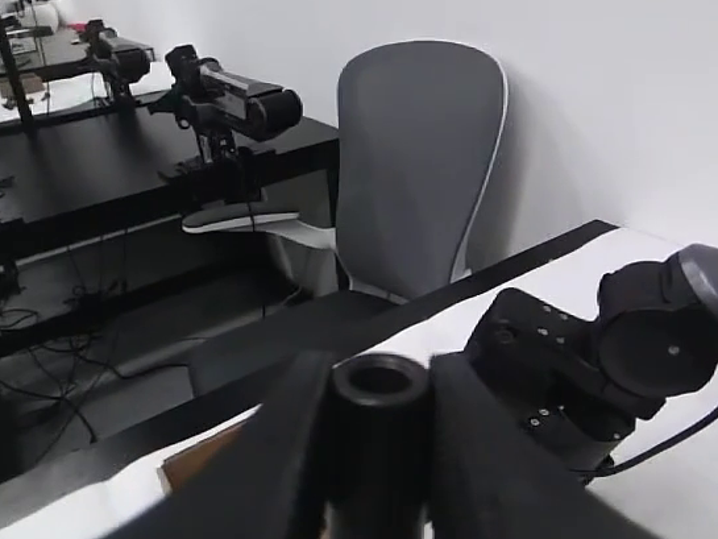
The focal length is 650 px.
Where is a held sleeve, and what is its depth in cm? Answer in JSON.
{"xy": [378, 465], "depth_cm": 10.2}
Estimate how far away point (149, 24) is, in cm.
236.2
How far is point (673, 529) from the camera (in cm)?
51.2
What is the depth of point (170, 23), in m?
2.197
